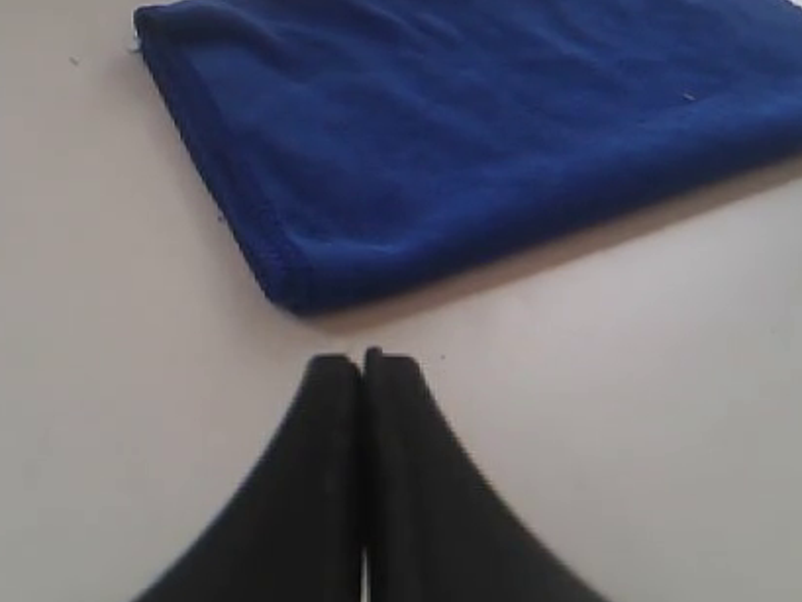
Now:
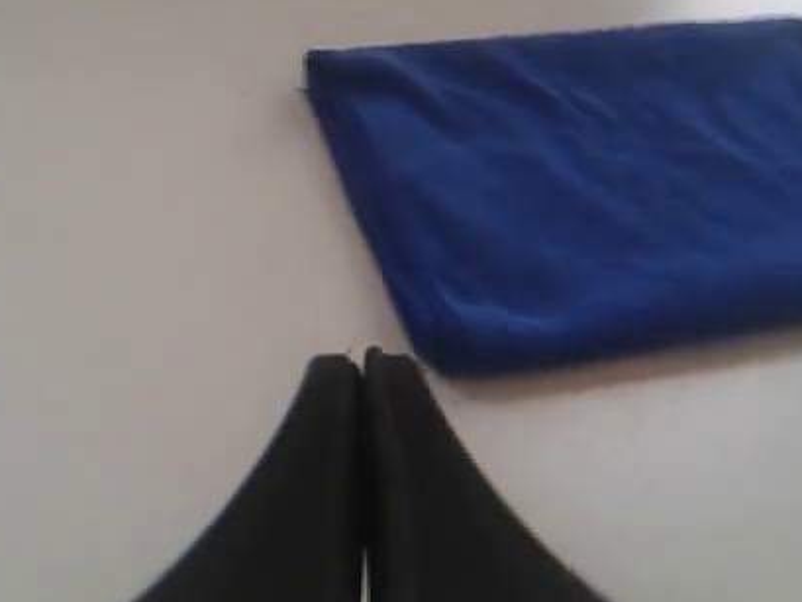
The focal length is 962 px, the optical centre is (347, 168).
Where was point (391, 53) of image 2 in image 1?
[225, 1]
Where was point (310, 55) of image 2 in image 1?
[140, 13]
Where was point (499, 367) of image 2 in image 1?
[351, 298]
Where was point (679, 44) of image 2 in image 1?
out of view
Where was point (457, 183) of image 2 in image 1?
[300, 122]
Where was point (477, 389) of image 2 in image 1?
[331, 322]
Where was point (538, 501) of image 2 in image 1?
hidden
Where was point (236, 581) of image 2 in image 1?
on the gripper
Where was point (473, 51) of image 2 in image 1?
out of view
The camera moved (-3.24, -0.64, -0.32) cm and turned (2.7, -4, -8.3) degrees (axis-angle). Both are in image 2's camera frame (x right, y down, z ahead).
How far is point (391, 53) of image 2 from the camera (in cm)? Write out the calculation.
Same point in image 1: (225, 1)
Lens distortion: small
Corrected for the turn = (225, 1) rotated by (-2.7, 4, 8.3) degrees = (315, 37)
Disparity in x = 315 - 391 = -76 px
Pixels from centre = 315 - 347 = -32 px
Depth = (focal length × move right - pixels from centre × move ahead) / disparity = (962 × (-3.24) - (-32) × (-0.32)) / (-76) = (-3116.88 - 10.24) / (-76) = -3127.12 / (-76) = 41.1 cm
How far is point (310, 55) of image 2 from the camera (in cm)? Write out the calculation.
Same point in image 1: (140, 13)
Lens distortion: small
Corrected for the turn = (140, 13) rotated by (-2.7, 4, 8.3) degrees = (231, 38)
Disparity in x = 231 - 310 = -79 px
Pixels from centre = 231 - 347 = -116 px
Depth = (focal length × move right - pixels from centre × move ahead) / disparity = (962 × (-3.24) - (-116) × (-0.32)) / (-79) = (-3116.88 - 37.12) / (-79) = -3154 / (-79) = 39.9 cm
